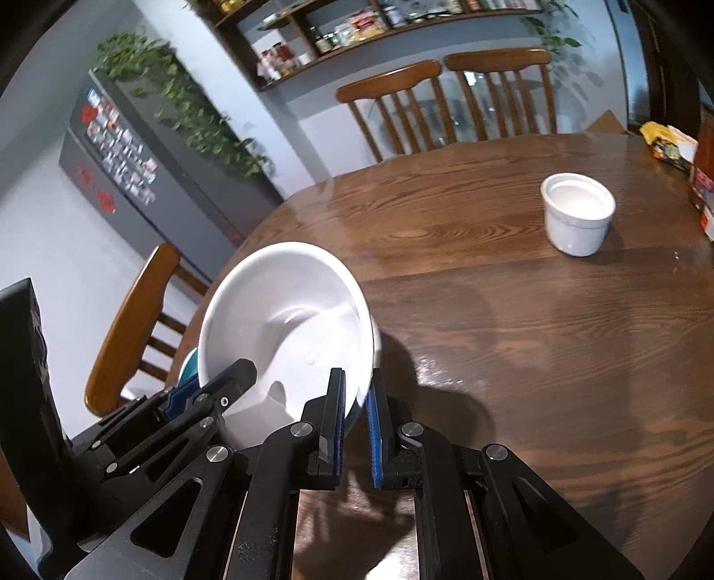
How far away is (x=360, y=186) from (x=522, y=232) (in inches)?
12.68

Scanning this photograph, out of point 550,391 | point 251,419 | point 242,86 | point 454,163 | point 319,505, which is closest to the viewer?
point 251,419

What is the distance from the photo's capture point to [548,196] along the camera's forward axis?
8.31 inches

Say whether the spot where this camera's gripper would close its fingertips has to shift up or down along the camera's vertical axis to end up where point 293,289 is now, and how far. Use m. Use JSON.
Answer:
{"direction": "up", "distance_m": 0.046}

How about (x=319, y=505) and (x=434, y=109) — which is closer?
(x=319, y=505)

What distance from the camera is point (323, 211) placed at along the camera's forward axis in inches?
19.47

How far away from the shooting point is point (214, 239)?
1139mm

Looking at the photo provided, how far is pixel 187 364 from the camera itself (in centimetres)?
35.7

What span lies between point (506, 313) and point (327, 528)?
0.256 m

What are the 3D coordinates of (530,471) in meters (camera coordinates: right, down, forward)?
(0.048, 0.045, 0.053)

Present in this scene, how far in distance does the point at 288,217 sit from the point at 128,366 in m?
0.474

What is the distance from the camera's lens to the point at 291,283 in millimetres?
169

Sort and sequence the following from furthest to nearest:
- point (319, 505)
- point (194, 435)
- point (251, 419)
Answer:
1. point (319, 505)
2. point (251, 419)
3. point (194, 435)

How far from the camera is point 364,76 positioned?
908mm

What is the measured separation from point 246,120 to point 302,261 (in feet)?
4.280

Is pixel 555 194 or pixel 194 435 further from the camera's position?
pixel 555 194

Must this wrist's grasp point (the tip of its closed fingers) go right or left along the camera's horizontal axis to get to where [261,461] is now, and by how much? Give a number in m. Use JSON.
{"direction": "left", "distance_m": 0.026}

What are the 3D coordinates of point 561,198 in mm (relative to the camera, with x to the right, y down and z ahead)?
(221, -115, 217)

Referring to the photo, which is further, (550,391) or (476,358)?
(476,358)

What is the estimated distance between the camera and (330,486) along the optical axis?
0.065 metres

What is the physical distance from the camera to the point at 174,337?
1.488 m

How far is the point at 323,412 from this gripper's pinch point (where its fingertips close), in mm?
40

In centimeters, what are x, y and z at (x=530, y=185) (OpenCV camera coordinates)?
(25.1, -17.1, 30.6)

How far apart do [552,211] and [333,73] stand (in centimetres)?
122.0

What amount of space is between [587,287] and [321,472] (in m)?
0.281

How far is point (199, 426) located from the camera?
0.091 metres

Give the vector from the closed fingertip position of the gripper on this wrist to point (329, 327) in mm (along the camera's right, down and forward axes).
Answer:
(-16, -23, 39)
